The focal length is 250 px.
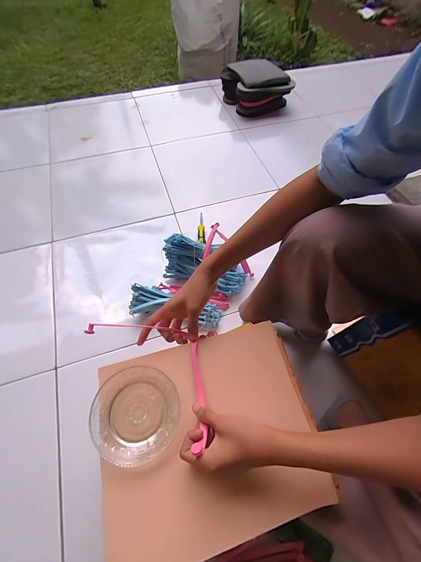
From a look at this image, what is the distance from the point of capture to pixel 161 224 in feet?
2.629

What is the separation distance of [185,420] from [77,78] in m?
2.259

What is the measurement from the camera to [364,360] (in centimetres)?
51.9

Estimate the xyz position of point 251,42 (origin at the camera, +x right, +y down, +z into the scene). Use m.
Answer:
(0.264, -1.536, 1.593)

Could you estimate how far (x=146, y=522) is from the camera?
287 mm

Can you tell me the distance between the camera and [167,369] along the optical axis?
37.2 centimetres

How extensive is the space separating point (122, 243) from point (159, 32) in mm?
2260

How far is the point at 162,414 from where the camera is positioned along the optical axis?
1.128 ft

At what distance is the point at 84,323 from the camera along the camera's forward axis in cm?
65.2

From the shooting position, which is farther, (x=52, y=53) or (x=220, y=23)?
(x=52, y=53)

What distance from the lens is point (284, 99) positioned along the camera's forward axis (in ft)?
3.563

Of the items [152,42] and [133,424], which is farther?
[152,42]

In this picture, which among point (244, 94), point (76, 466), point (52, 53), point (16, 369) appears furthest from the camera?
point (52, 53)

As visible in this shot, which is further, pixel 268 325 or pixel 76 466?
pixel 76 466

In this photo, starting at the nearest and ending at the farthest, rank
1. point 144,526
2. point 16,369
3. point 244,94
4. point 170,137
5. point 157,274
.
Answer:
point 144,526 → point 157,274 → point 16,369 → point 244,94 → point 170,137

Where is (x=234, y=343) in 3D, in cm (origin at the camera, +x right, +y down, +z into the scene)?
(3.9, 10.2, 40.1)

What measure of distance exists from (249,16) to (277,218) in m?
2.154

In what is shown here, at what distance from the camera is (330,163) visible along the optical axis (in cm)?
28.4

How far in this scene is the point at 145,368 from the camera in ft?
1.171

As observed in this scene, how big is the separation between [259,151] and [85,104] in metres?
0.792

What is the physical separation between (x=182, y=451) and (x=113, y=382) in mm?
129

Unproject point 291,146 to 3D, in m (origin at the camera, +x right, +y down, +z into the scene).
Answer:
(0.376, -0.626, 1.148)

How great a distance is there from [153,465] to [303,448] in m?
0.190
